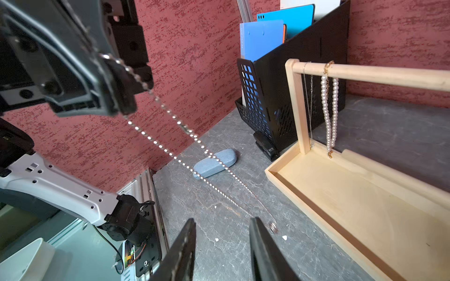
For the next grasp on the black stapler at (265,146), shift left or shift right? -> right
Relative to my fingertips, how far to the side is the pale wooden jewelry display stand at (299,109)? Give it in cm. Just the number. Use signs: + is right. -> 17
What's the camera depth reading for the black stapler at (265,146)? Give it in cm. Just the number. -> 48
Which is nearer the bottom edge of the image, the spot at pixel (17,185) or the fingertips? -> the fingertips
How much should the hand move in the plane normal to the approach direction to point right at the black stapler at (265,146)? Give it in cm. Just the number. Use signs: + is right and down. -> (13, 15)
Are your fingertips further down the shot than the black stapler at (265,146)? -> yes
